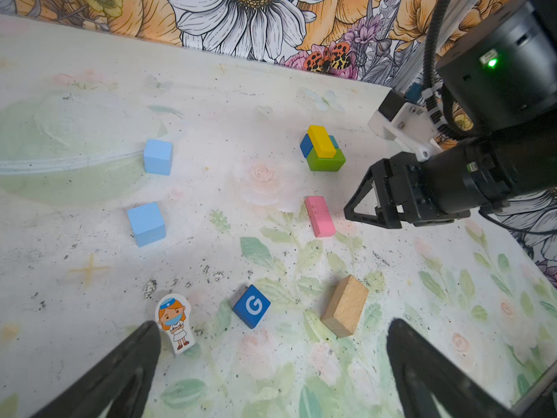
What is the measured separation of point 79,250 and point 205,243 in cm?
12.3

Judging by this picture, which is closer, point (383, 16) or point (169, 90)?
point (169, 90)

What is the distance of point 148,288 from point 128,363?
0.621 ft

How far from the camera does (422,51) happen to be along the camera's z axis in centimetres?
72.2

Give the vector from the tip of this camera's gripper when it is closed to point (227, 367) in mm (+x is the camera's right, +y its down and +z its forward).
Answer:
(-48, 95, 136)

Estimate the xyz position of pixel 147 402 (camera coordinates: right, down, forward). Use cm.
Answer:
(-11.0, 15.1, 20.0)

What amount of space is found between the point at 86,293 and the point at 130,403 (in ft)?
0.638

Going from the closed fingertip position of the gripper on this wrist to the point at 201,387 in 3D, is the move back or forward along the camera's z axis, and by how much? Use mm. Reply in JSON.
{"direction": "forward", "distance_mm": 122}

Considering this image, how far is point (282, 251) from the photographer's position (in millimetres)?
318

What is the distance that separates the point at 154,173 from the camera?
31.0 cm

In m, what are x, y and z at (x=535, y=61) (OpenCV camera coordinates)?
(0.151, -0.081, 0.137)

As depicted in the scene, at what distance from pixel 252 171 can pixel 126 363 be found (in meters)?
0.315

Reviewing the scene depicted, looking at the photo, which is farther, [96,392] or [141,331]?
[141,331]

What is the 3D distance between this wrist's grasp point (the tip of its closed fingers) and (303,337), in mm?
198

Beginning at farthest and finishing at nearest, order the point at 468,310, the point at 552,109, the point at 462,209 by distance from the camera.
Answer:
the point at 468,310 → the point at 462,209 → the point at 552,109

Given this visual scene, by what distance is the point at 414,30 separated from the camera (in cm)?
67.3

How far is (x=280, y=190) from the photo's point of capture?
37.1cm

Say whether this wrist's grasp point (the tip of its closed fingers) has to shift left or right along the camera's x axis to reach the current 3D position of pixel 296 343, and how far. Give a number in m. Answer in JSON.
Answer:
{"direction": "right", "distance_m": 0.022}

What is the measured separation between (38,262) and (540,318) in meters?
0.734

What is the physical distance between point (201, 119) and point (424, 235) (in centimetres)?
44.5

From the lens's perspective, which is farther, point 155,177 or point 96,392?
point 155,177

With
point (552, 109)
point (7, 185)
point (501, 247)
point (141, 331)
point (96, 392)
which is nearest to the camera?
point (96, 392)

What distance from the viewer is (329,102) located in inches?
22.66

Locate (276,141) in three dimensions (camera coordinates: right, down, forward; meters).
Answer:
(-0.004, -0.118, 0.432)

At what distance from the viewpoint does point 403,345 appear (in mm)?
89

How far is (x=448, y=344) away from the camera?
0.336 meters

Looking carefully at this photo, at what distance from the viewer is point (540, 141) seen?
162mm
